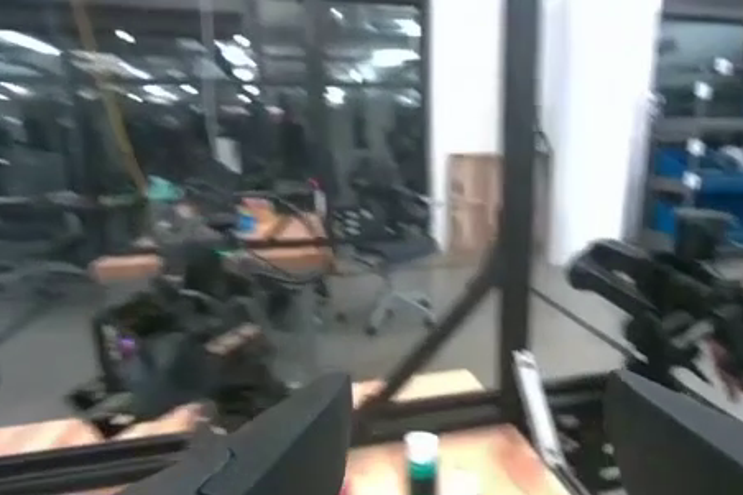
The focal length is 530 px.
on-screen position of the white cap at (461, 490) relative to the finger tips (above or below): below
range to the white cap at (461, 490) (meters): 0.46
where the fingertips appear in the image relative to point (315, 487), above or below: above
